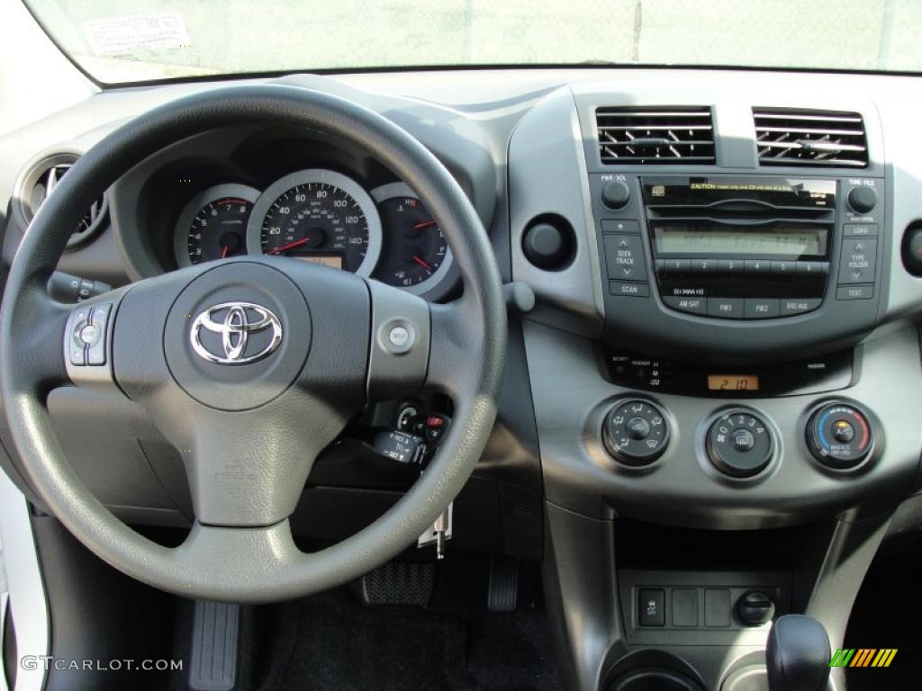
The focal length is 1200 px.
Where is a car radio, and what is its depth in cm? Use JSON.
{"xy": [738, 260], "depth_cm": 103.1}
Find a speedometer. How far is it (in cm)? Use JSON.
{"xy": [317, 221], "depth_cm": 111.5}
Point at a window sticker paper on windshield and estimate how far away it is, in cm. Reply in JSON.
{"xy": [136, 33], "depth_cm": 126.5}
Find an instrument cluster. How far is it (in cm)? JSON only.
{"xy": [317, 228], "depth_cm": 111.2}
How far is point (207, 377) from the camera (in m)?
0.91
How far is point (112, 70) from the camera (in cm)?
127.6
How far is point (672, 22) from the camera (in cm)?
123.7
